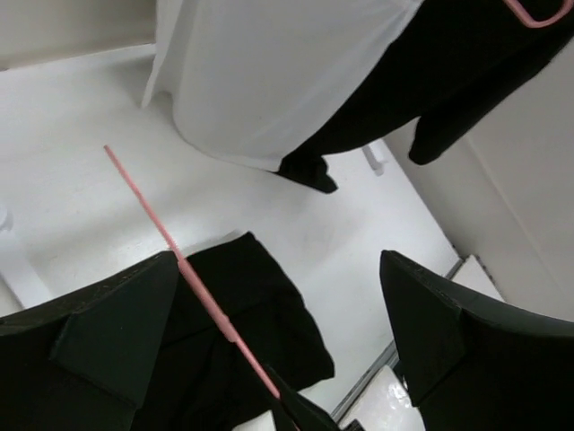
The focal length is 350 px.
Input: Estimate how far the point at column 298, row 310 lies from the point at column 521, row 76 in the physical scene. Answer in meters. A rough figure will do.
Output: 0.42 meters
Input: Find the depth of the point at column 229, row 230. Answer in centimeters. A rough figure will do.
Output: 58 centimeters
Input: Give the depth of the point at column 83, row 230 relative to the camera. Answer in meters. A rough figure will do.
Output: 0.48 meters
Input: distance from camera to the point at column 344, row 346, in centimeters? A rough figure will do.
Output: 62 centimeters
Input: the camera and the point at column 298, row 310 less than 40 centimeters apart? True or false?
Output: false
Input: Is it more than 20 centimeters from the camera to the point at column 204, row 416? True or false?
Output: true
